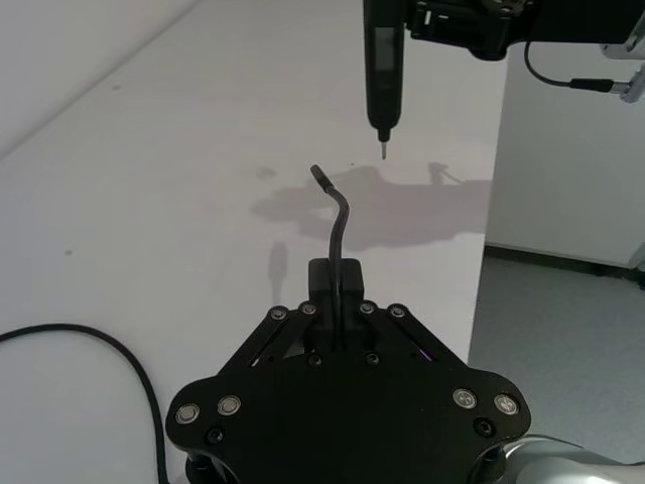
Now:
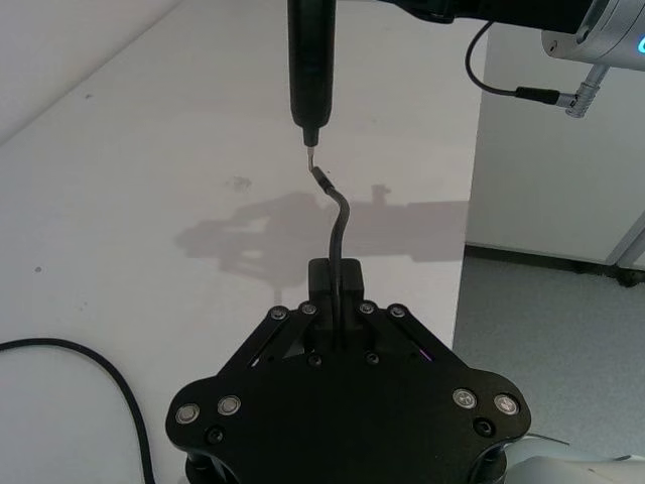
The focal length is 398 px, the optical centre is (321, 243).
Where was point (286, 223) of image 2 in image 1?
[303, 216]
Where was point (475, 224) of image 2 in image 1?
[494, 225]
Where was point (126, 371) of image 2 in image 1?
[143, 358]
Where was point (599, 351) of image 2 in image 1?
[618, 356]
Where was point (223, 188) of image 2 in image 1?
[241, 180]
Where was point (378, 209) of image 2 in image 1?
[396, 204]
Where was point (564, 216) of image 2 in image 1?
[586, 217]
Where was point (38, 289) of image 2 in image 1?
[60, 276]
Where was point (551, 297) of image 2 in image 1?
[569, 300]
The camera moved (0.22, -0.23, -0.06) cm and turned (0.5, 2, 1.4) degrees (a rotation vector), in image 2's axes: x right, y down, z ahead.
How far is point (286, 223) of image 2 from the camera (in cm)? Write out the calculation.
Same point in image 1: (303, 216)
Lens distortion: small
Corrected for the turn = (303, 216) rotated by (-0.5, -2, -1.4) degrees = (288, 220)
Parallax in y = 220 - 223 = -3 px, too small to triangulate
Estimated depth: about 36.1 cm
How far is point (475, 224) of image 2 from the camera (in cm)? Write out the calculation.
Same point in image 1: (494, 225)
Lens distortion: small
Corrected for the turn = (494, 225) rotated by (-0.5, -2, -1.4) degrees = (477, 225)
Parallax in x = 477 - 475 = 2 px, too small to triangulate
Estimated depth: about 124.1 cm
